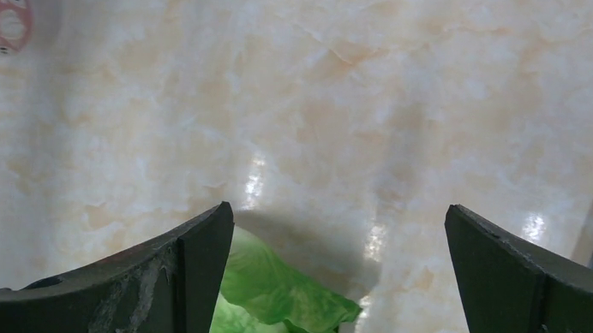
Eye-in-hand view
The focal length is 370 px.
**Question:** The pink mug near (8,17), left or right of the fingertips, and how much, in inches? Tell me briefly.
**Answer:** For the pink mug near (8,17): 12.8 in to the left.

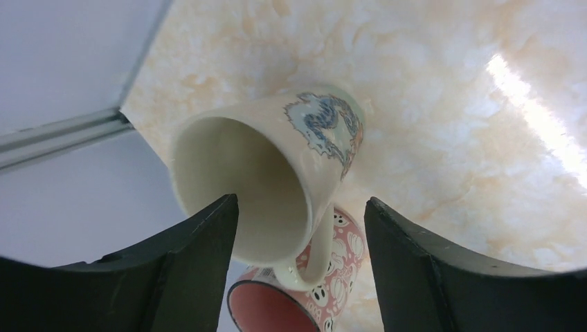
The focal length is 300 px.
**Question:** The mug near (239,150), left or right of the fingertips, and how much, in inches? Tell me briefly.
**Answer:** For the mug near (239,150): 1.7 in to the left.

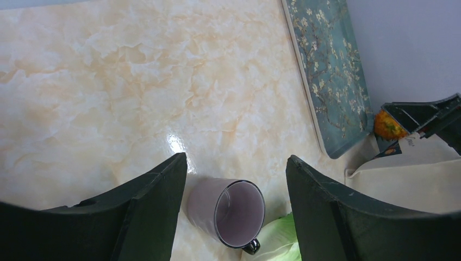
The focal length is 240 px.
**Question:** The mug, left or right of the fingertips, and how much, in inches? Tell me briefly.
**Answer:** For the mug: 0.5 in to the left.

